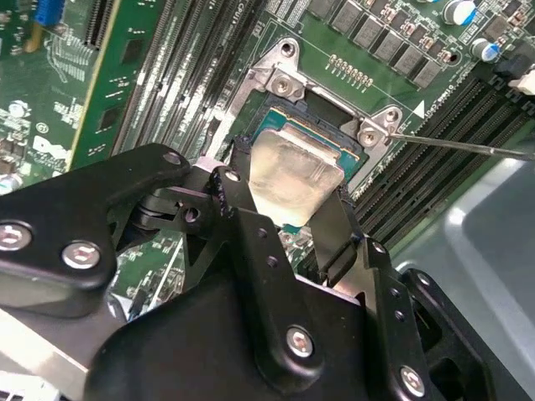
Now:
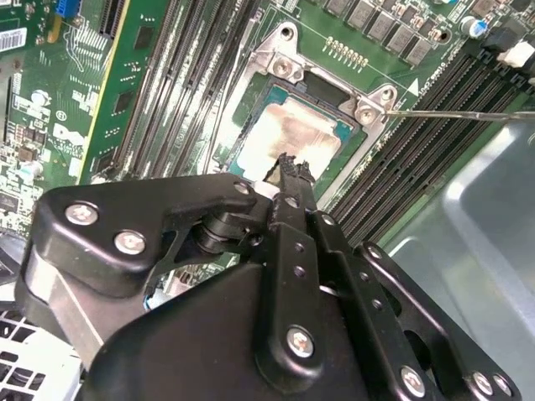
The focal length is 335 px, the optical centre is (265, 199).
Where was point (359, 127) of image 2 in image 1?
[360, 148]
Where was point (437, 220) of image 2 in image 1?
[438, 244]
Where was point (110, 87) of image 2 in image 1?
[95, 101]
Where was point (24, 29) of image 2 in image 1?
[0, 40]
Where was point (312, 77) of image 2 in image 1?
[313, 96]
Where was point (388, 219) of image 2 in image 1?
[387, 242]
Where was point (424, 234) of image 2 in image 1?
[423, 258]
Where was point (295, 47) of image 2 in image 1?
[296, 64]
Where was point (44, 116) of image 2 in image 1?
[23, 127]
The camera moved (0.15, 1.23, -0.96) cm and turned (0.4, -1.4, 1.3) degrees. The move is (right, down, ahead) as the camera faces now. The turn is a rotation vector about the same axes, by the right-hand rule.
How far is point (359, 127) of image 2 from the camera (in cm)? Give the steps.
Match in image 1: (360, 148)
Lens distortion: small
Without the rotation = (360, 148) rotated by (-0.4, 1.4, -1.3) degrees = (368, 148)
Shift in y = 148 - 127 = 21 px
Pixels from centre = 148 - 199 = -51 px
Depth = (focal length · move down - pixels from centre · move ahead) / shift = (335 · 1.23 - (-51) · (-0.96)) / 21 = (412.05 - 48.96) / 21 = 363.09 / 21 = 17.3 cm
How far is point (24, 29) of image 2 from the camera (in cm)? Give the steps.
Match in image 1: (0, 40)
Lens distortion: small
Without the rotation = (0, 40) rotated by (-0.4, 1.4, -1.3) degrees = (10, 52)
Shift in y = 52 - 29 = 23 px
Pixels from centre = 52 - 199 = -147 px
Depth = (focal length · move down - pixels from centre · move ahead) / shift = (335 · 1.23 - (-147) · (-0.96)) / 23 = (412.05 - 141.12) / 23 = 270.93 / 23 = 11.8 cm
